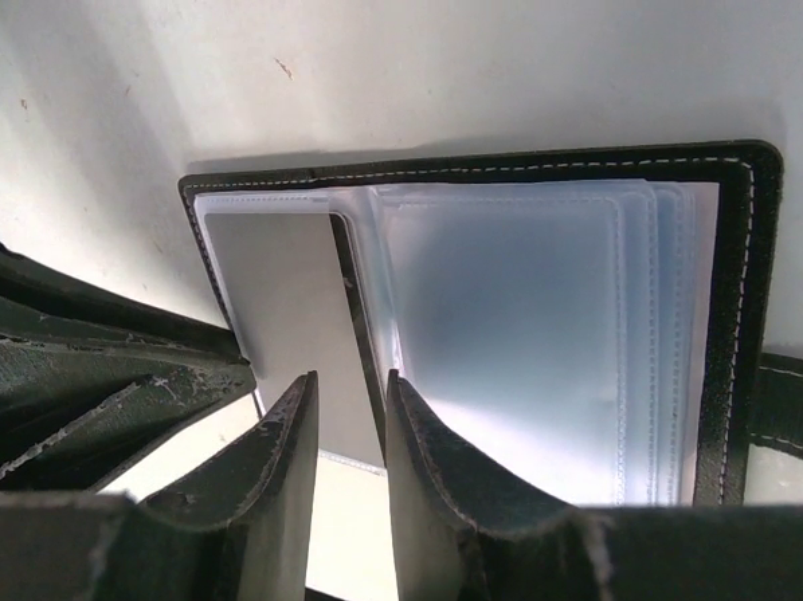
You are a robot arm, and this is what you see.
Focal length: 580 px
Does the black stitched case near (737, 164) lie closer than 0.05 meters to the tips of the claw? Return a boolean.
False

